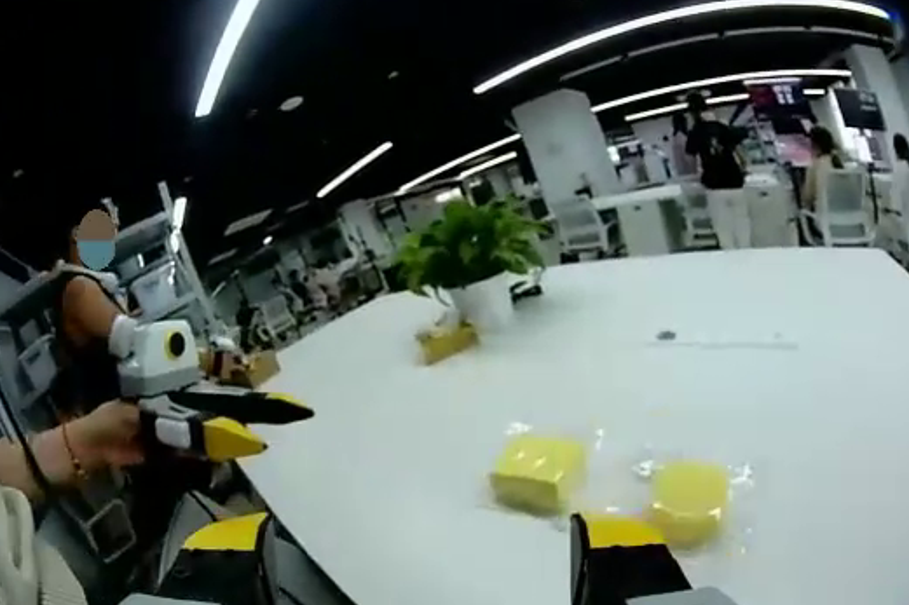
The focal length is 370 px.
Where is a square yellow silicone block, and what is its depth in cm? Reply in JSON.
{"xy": [536, 473], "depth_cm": 33.8}
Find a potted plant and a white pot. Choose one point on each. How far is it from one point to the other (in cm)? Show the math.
Potted plant: pixel (466, 251), depth ≈ 74.2 cm
White pot: pixel (482, 302), depth ≈ 83.3 cm
Gap in the image plane ≈ 10.4 cm
Depth gap = 83.3 − 74.2 = 9.1 cm
Straight-line distance = √(gap in the image plane² + depth gap²) = √(10.4² + 9.1²) = 13.8 cm
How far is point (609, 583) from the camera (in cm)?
6.8
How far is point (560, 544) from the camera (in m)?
0.289
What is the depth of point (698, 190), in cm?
202.1
